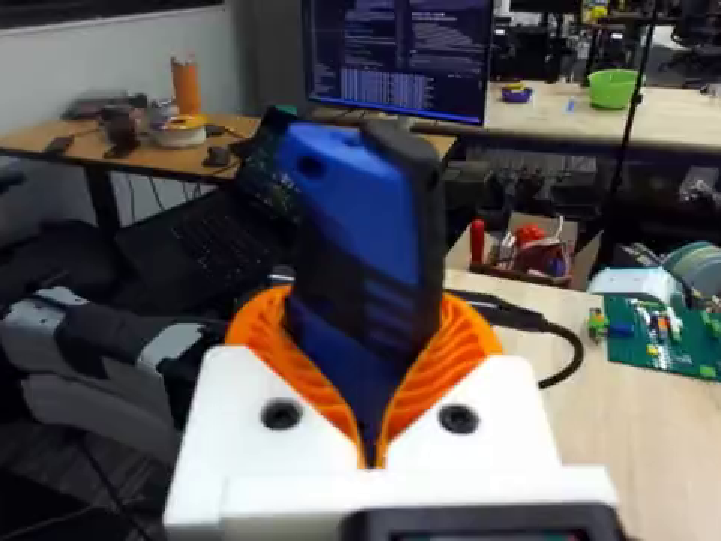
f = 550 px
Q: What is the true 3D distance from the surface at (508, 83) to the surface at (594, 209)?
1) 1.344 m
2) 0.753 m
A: 2)
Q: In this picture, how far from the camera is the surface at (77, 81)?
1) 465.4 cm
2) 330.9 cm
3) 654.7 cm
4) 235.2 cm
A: 4)
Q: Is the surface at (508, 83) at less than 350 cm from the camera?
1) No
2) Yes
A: 2)
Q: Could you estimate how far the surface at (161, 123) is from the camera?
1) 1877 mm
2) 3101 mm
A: 1)
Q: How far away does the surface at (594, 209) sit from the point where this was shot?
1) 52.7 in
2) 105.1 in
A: 2)
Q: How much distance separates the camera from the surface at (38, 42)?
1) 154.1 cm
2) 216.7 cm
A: 2)
